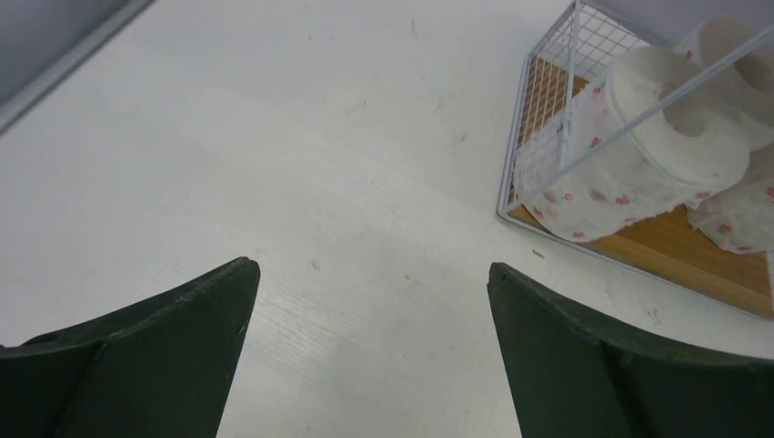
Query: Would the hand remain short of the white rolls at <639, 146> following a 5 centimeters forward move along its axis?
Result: yes
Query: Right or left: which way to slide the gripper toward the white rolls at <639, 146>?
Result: Right for the white rolls at <639, 146>.
